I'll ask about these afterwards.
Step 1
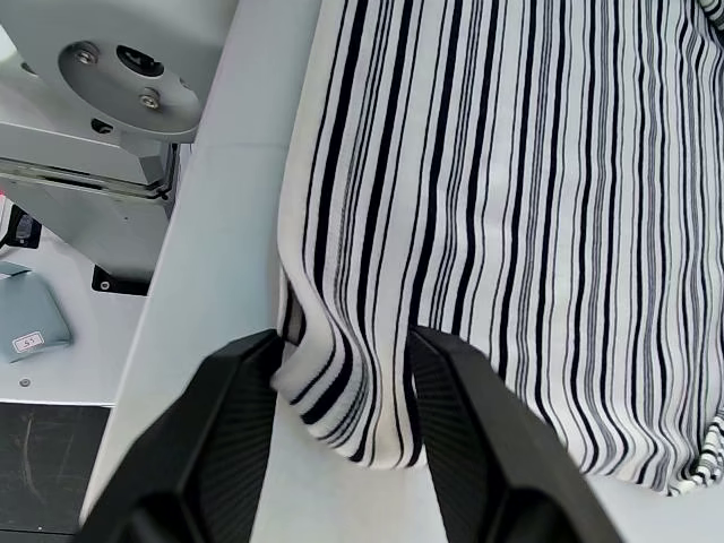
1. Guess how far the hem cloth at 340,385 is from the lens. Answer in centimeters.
9.4 centimeters.
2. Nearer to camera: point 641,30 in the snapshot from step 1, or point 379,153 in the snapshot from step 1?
Point 379,153 in the snapshot from step 1.
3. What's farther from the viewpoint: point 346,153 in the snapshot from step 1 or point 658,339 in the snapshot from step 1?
Point 658,339 in the snapshot from step 1.
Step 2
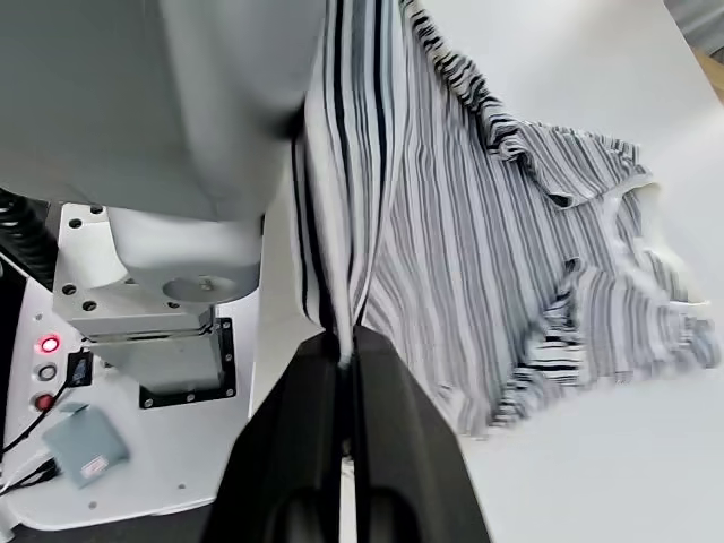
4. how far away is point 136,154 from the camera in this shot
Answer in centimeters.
7.7 centimeters.
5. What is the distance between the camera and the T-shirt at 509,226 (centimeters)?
27.7 centimeters.
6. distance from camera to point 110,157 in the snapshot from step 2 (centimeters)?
7.8 centimeters.
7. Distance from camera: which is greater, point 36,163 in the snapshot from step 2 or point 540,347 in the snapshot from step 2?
Point 540,347 in the snapshot from step 2.
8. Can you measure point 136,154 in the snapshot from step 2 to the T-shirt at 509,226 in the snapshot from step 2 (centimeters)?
26.4 centimeters.
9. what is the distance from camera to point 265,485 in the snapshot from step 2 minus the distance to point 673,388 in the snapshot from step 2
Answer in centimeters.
-21.1 centimeters.
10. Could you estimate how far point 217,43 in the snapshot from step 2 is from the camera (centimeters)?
6.0 centimeters.
